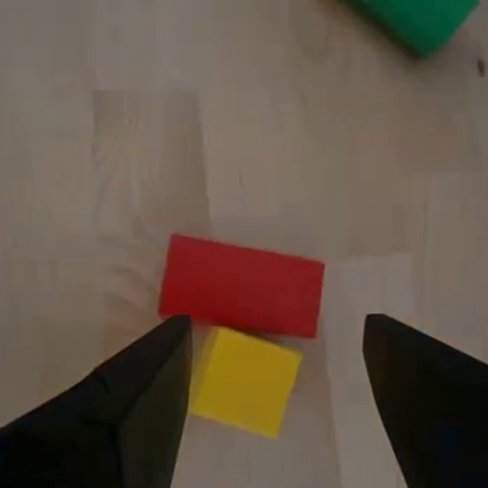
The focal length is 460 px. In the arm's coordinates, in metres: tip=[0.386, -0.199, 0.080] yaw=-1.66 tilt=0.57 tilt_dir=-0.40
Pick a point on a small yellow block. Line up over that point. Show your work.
Small yellow block: pixel (245, 380)
Where the gripper would land: (242, 339)
Gap right in the picture ≈ 0.001 m
Gap up in the picture ≈ -0.014 m
Picture right, in the arm's axes = (cos(yaw), sin(yaw)) = (cos(-1.66), sin(-1.66)) = (-0.089, -0.996)
Picture up, in the arm's axes = (-sin(yaw), cos(yaw)) = (0.996, -0.089)
Move = gap right × picture right + gap up × picture up = 0.001 × (-0.089, -0.996) + (-0.014) × (0.996, -0.089) = (-0.014, 0.000) m
New position = tip + move = (0.386, -0.199) + (-0.014, 0.000) = (0.372, -0.199) m
Length of the move = √((-0.014)² + 0.000²) = 0.014 m
Lined up already (within 0.02 m)? 0.014 < 0.02, so yes
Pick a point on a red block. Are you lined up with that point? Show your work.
Red block: pixel (242, 286)
Where the gripper would land: (242, 339)
Gap right in the picture ≈ 0.002 m
Gap up in the picture ≈ 0.020 m
Picture right, in the arm's axes = (cos(yaw), sin(yaw)) = (cos(-1.66), sin(-1.66)) = (-0.089, -0.996)
Picture up, in the arm's axes = (-sin(yaw), cos(yaw)) = (0.996, -0.089)
Move = gap right × picture right + gap up × picture up = 0.002 × (-0.089, -0.996) + 0.020 × (0.996, -0.089) = (0.020, -0.004) m
New position = tip + move = (0.386, -0.199) + (0.020, -0.004) = (0.406, -0.203) m
Length of the move = √(0.020² + (-0.004)²) = 0.02040 m
Lined up (within 0.02 m)? 0.02040 ≥ 0.02, so no
